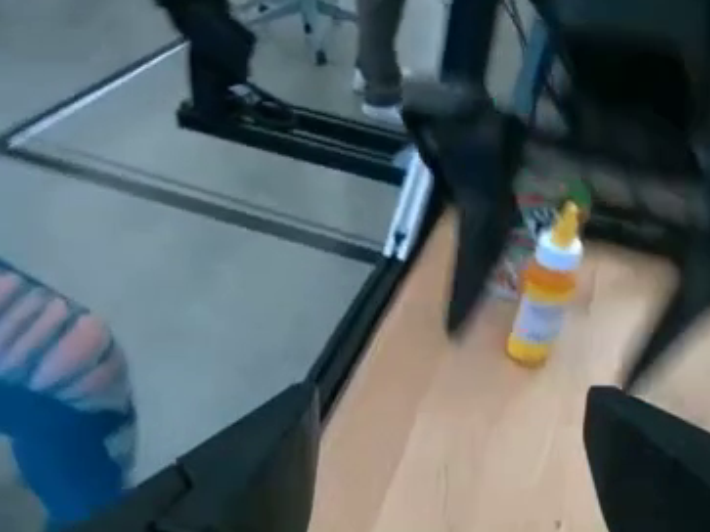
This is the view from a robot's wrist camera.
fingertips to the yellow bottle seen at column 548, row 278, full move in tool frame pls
right by 8.3 centimeters; down by 6.9 centimeters; forward by 28.7 centimeters
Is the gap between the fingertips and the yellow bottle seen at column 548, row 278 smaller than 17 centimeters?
no
